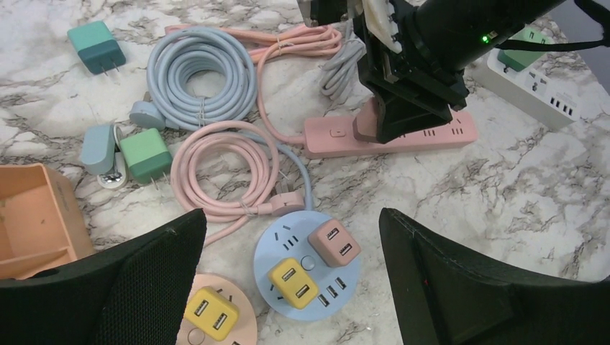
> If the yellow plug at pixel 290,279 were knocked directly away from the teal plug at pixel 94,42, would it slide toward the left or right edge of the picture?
right
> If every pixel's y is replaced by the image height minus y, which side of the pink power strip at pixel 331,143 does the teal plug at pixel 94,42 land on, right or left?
left
